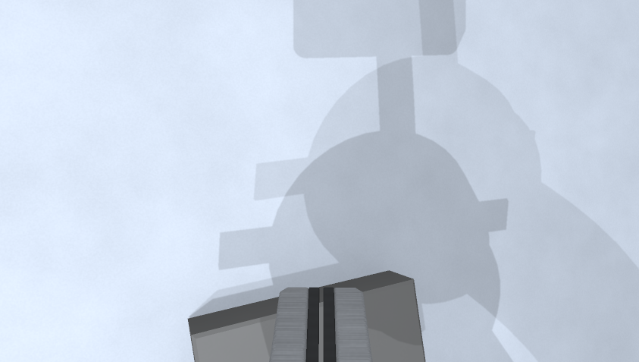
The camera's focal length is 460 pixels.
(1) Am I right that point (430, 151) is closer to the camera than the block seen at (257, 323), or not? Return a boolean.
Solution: False
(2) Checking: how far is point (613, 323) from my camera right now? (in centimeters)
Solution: 28.3 cm.
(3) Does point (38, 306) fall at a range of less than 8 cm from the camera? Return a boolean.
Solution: False
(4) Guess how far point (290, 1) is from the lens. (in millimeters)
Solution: 220 mm.
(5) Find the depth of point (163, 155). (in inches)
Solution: 7.9 in.
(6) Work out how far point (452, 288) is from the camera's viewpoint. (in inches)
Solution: 9.7 in.
